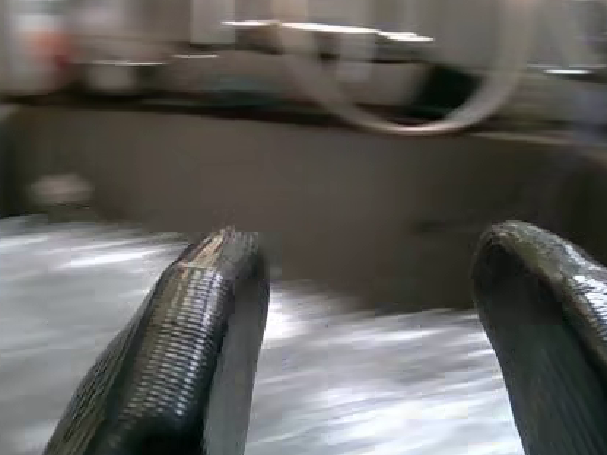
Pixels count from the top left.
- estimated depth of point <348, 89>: 56 cm
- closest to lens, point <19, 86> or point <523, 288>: point <523, 288>
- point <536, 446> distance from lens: 8 cm
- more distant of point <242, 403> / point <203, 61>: point <203, 61>
